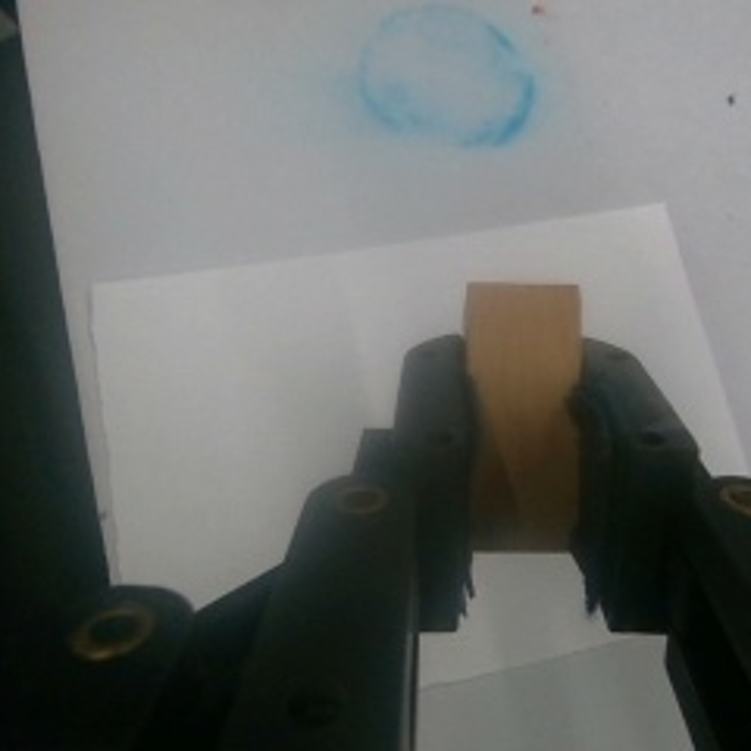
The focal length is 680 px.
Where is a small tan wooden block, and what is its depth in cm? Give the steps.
Position in the image: (521, 317)
Endpoints: (524, 286), (524, 549)
Size in the image = 549 - 286 = 263 px
Actual size: about 3.8 cm
Depth = focal length * actual size / size in the image = 680 * 3.8 / 263 = 9.8 cm
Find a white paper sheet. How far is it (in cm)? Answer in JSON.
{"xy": [251, 352], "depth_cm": 16.0}
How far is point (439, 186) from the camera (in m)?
0.177
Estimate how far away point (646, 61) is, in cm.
19.5
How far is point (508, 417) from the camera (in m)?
0.099
